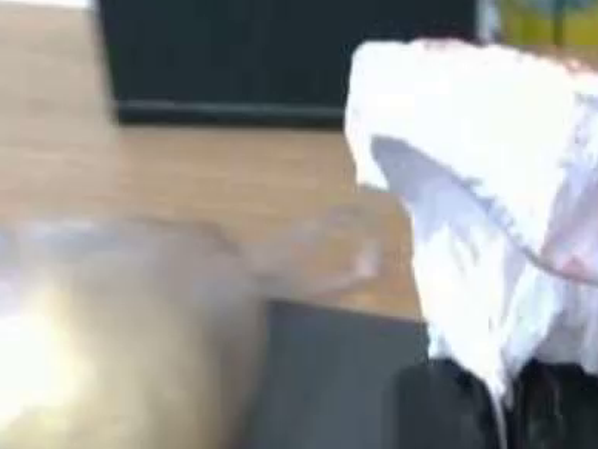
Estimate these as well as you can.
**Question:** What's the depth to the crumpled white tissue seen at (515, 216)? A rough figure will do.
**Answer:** ~11 cm

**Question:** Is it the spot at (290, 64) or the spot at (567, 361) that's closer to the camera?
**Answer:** the spot at (567, 361)

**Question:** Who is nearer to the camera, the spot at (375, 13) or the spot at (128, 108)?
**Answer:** the spot at (375, 13)

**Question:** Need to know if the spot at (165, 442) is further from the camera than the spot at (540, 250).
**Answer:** yes

